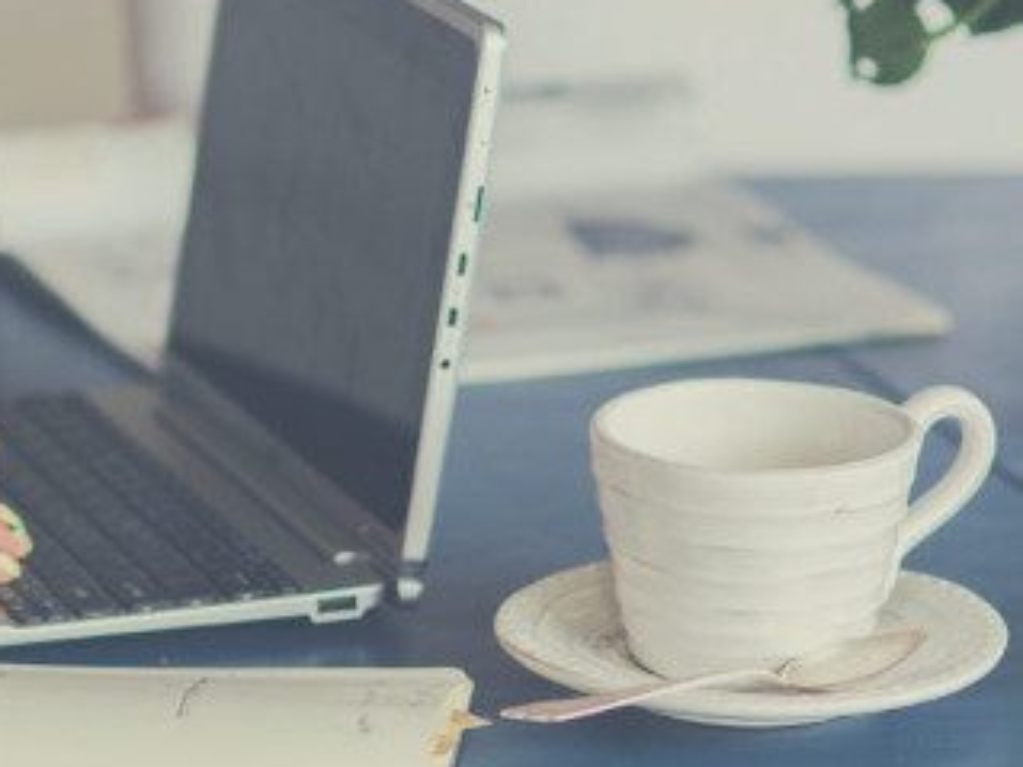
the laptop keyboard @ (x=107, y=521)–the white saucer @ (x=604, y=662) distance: 0.2 meters.
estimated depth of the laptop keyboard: 1.3 meters.
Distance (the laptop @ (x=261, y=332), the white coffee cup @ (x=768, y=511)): 0.3 meters.
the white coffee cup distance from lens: 1.1 meters.
